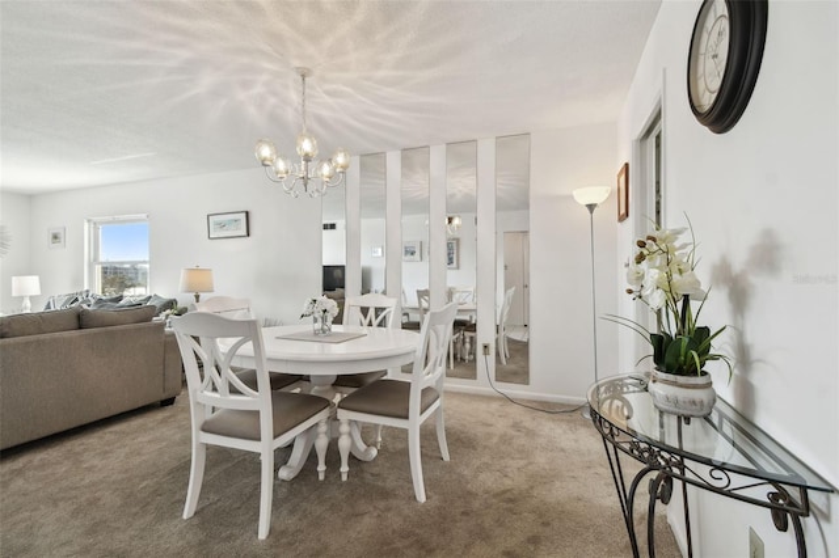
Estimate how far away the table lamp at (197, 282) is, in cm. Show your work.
Edge pixels: (181, 280), (213, 280)
True span ≈ 35.8 cm
Span in pixels = 213 - 181 = 32 px
Focal length ≈ 380 px
Depth = focal length · true span / span in pixels = 380 · 35.8 / 32 = 425.1 cm
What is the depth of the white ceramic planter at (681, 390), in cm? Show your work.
Edge pixels: (647, 389), (716, 395)
True span ≈ 18.1 cm
Span in pixels = √((716 - 647)² + (395 - 389)²) = 69 px
Depth = focal length · true span / span in pixels = 380 · 18.1 / 69 = 99.7 cm
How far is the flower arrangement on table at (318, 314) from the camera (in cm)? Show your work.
Edge pixels: (322, 294), (322, 335)
True span ≈ 24.7 cm
Span in pixels = 335 - 294 = 41 px
Depth = focal length · true span / span in pixels = 380 · 24.7 / 41 = 228.9 cm
